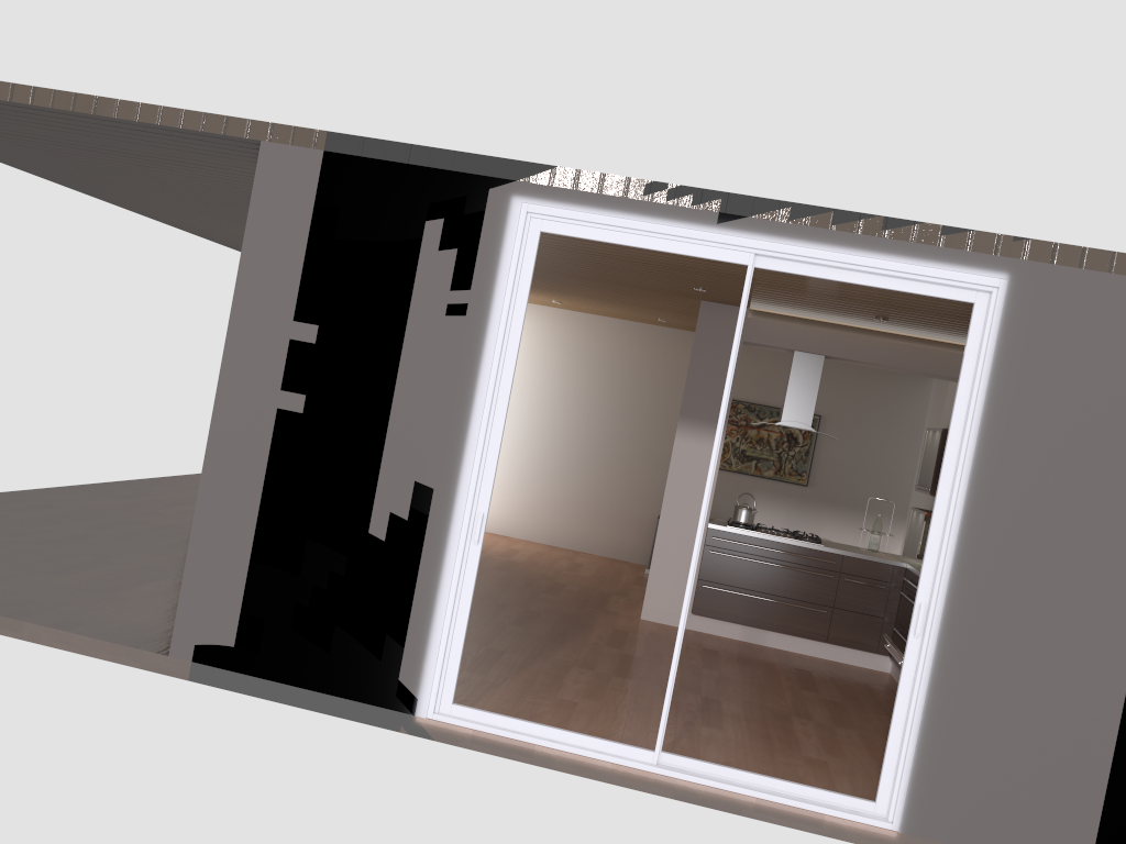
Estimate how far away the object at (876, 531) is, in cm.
816.5
